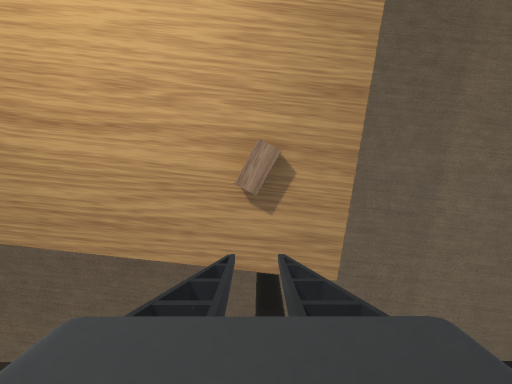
**Does the TCP fall short of the block after 60 cm along its heading?
A) Yes
B) No**
B)

**Give the lateral move that would center the gripper on the block.**
Right by 0.2 cm

**Determine whether the spot at (215, 15) or the spot at (162, 124) is closer to the gripper's fingertip.
A) the spot at (162, 124)
B) the spot at (215, 15)**
A)

